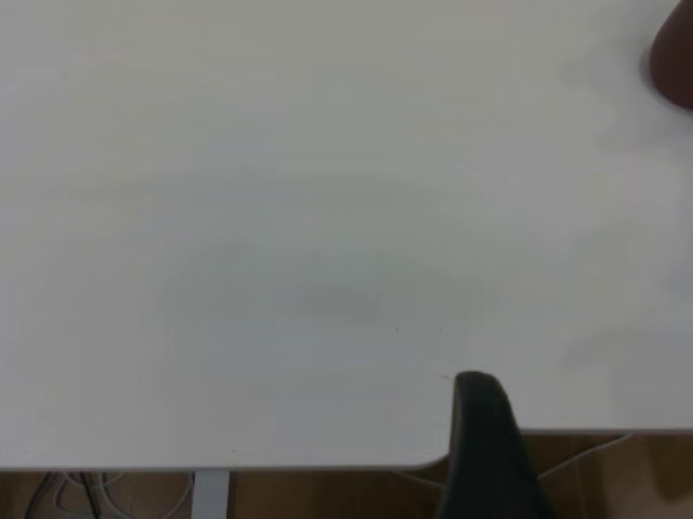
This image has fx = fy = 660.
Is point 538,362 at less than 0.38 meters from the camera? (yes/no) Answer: No
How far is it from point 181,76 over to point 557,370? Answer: Close to 406 millimeters.
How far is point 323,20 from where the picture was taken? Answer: 632 millimeters, roughly.
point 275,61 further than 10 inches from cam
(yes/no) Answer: Yes
